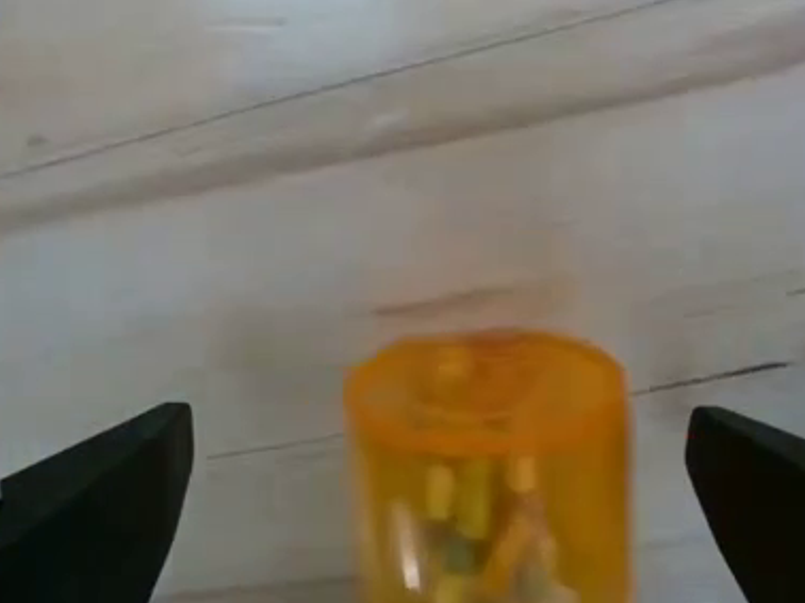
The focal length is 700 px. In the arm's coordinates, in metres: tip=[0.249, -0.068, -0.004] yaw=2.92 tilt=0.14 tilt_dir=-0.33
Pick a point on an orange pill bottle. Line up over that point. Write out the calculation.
Orange pill bottle: pixel (488, 501)
Going straight down, the gripper lands at: (445, 430)
Error right in the picture ≈ 0.007 m
Error up in the picture ≈ -0.011 m
Picture right, in the arm's axes = (cos(yaw), sin(yaw)) = (cos(2.92), sin(2.92)) = (-0.976, 0.220)
Picture up, in the arm's axes = (-sin(yaw), cos(yaw)) = (-0.220, -0.976)
Move = error right · picture right + error up · picture up = 0.007 · (-0.976, 0.220) + (-0.011) · (-0.220, -0.976) = (-0.004, 0.012) m
Target = tip + move = (0.249, -0.068) + (-0.004, 0.012) = (0.245, -0.056) m
Length of the move = √((-0.004)² + 0.012²) = 0.013 m
Lined up before the move (within 0.02 m)? 0.013 < 0.02, so yes
